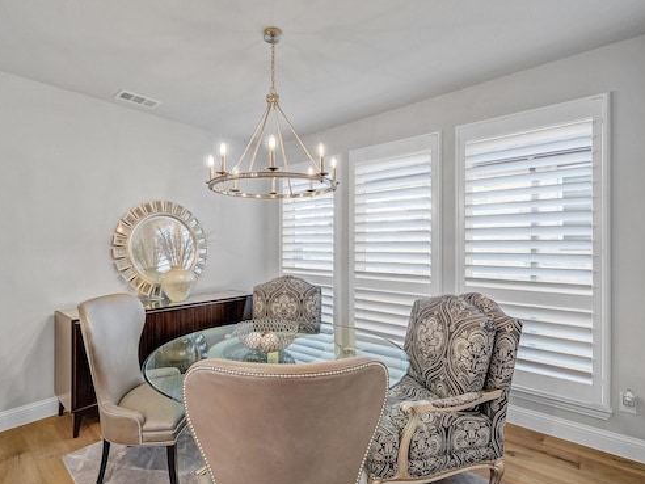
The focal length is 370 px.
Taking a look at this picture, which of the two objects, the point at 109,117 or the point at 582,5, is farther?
the point at 109,117

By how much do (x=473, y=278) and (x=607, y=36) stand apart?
1.76 metres

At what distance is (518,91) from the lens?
2.94 m

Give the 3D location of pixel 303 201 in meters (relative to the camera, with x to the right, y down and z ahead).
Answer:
(-0.24, -0.47, 4.28)

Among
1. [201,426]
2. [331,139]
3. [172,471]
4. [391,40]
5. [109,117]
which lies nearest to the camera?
[201,426]

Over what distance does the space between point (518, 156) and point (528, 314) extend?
3.79 ft

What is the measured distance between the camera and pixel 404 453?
6.06 feet

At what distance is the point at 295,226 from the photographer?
14.2 feet

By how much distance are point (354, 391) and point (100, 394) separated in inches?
65.4

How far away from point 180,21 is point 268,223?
2786 millimetres

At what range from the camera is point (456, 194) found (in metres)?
3.16

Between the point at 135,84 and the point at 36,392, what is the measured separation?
8.44ft

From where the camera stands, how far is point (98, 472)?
2017 millimetres

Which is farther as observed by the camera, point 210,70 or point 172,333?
point 172,333

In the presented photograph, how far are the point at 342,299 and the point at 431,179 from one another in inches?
58.5

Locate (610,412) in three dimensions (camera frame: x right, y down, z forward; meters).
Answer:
(1.85, 1.11, 2.58)

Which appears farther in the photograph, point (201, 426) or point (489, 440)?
point (489, 440)

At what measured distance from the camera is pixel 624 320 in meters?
2.57

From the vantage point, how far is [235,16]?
2018mm

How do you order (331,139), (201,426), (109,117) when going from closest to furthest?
1. (201,426)
2. (109,117)
3. (331,139)

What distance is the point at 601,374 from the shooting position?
2.60 m

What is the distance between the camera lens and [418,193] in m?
3.39

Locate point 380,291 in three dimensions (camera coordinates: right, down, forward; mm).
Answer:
(539, 480, 3591)
